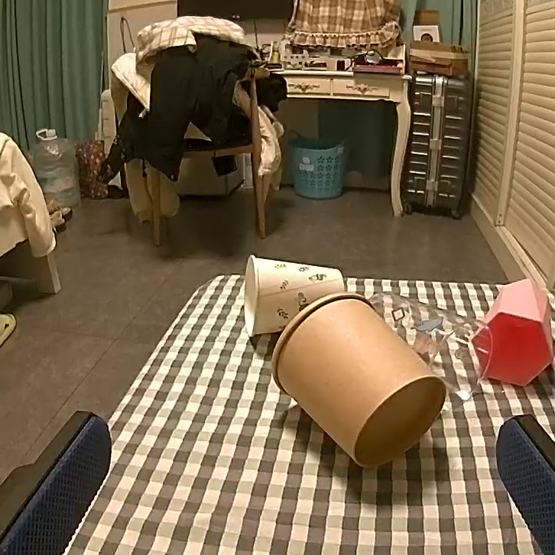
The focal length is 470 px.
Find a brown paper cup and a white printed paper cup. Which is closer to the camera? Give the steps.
Brown paper cup: pixel (359, 381), depth ≈ 26.7 cm
White printed paper cup: pixel (287, 288), depth ≈ 40.3 cm
Compare the depths: 26.7 < 40.3
Answer: brown paper cup
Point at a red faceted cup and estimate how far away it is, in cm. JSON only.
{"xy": [514, 332], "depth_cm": 34.6}
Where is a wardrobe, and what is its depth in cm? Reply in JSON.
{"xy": [548, 64], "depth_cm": 136.1}
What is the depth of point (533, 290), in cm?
39.1
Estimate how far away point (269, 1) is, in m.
2.33
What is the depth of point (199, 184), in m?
2.41
